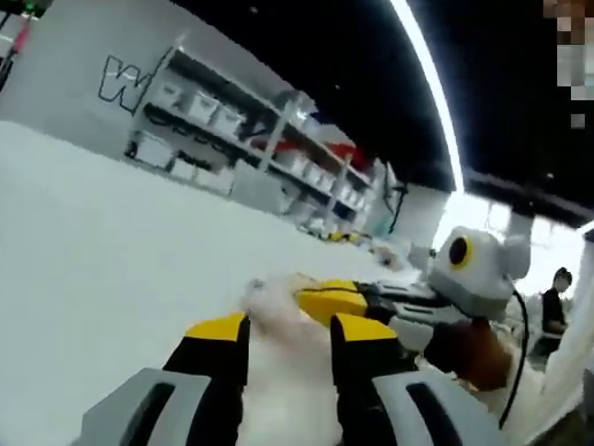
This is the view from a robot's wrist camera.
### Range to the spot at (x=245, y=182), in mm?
about 1718 millimeters

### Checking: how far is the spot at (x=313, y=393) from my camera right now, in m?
about 0.137 meters

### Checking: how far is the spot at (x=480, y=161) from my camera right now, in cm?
about 337.1 centimeters

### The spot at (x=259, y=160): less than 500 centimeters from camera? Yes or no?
yes

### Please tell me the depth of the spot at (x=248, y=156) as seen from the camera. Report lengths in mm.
about 2675 millimeters

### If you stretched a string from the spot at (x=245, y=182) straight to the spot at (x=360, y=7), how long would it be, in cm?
about 216.4 centimeters

